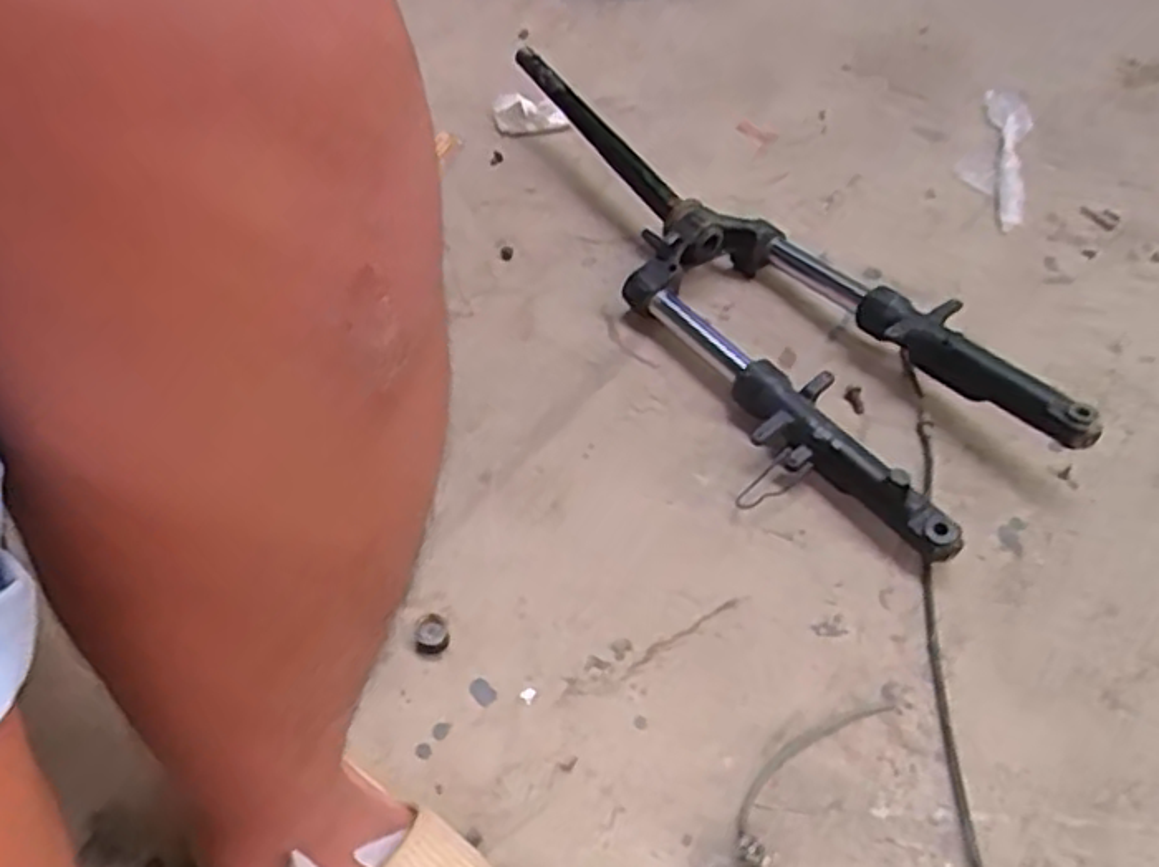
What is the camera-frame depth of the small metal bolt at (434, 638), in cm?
63.3
